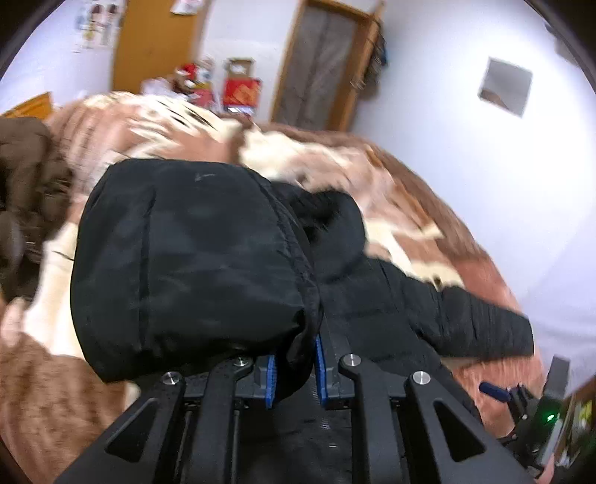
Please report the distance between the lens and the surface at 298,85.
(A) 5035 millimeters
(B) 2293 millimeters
B
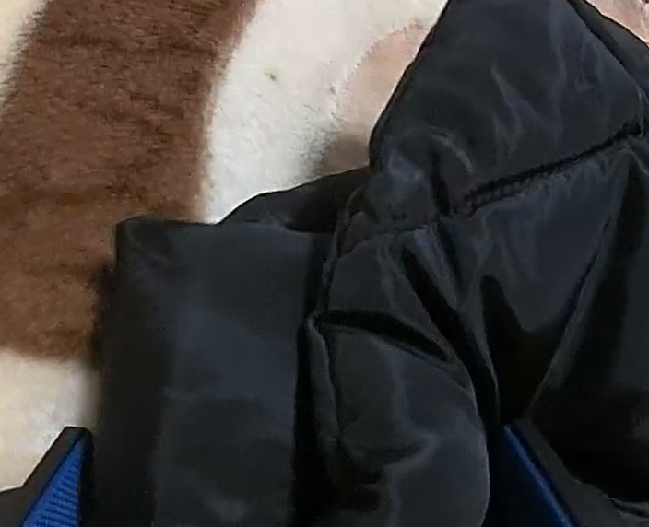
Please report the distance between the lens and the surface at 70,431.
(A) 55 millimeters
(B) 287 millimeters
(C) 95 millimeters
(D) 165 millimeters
C
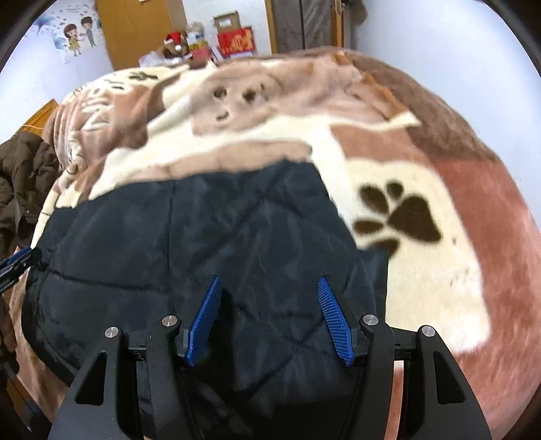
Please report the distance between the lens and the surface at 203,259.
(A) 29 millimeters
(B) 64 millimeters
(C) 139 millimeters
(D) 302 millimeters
C
